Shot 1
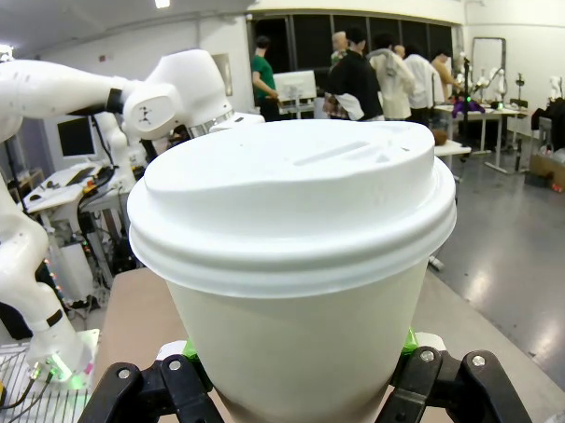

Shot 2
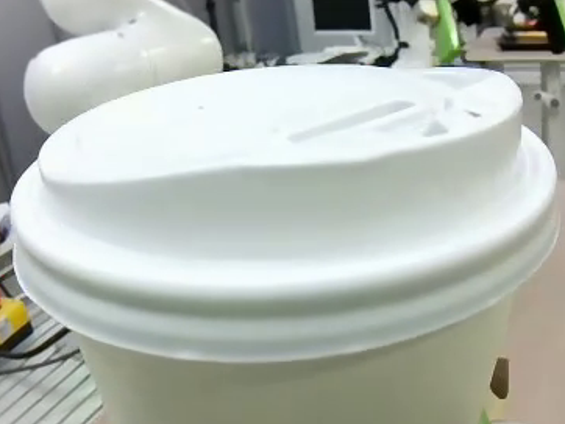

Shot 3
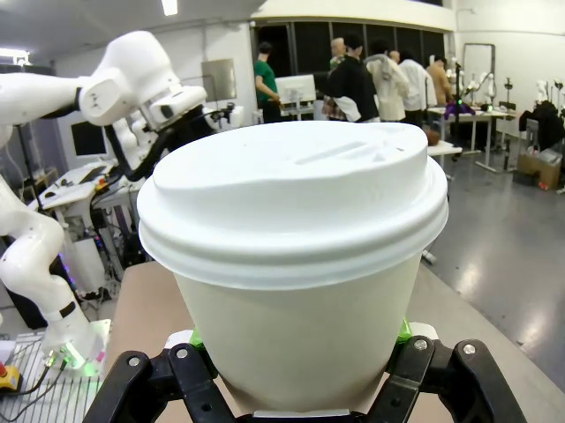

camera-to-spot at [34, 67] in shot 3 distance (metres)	3.83
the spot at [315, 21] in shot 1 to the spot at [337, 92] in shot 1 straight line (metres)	4.08
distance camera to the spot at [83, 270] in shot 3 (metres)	2.14
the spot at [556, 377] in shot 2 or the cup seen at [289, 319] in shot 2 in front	cup seen at [289, 319] in shot 2
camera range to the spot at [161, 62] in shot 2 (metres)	0.62
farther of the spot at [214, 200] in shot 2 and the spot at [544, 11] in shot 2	spot at [544, 11] in shot 2
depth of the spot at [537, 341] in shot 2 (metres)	0.39
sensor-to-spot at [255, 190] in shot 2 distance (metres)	0.06
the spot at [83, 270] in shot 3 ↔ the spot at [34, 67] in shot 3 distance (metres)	4.37
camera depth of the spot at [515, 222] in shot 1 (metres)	2.63
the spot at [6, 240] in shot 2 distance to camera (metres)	0.88
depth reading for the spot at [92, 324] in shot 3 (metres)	0.87
